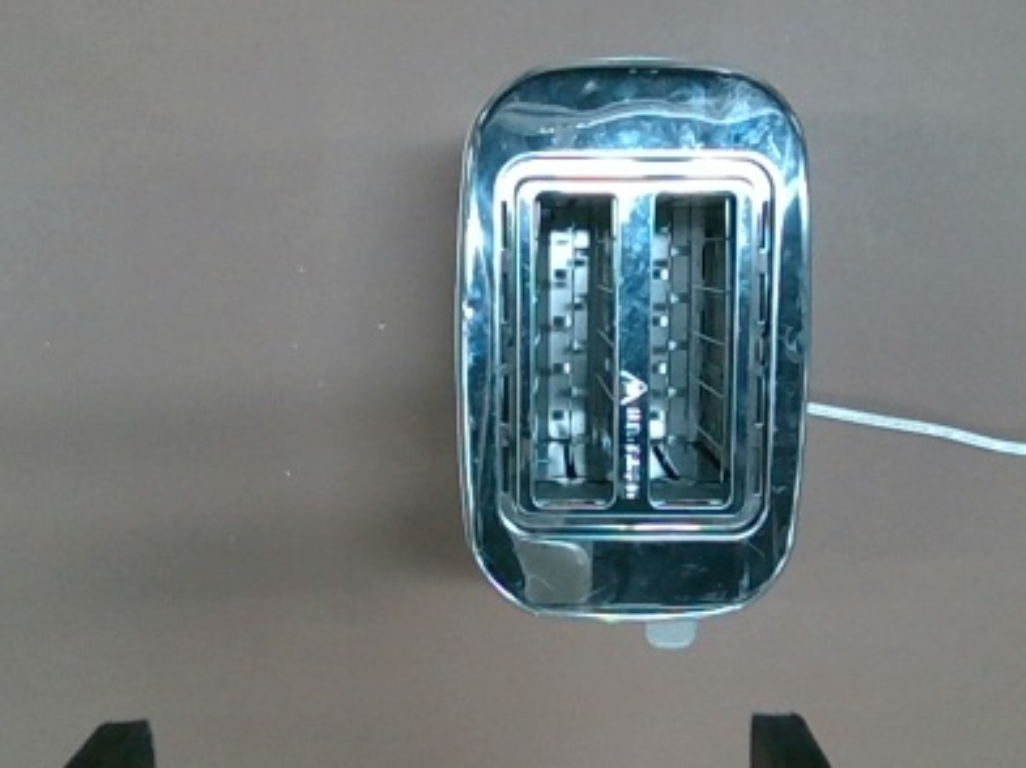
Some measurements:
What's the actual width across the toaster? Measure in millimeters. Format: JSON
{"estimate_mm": 155}

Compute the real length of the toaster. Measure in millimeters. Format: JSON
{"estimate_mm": 245}

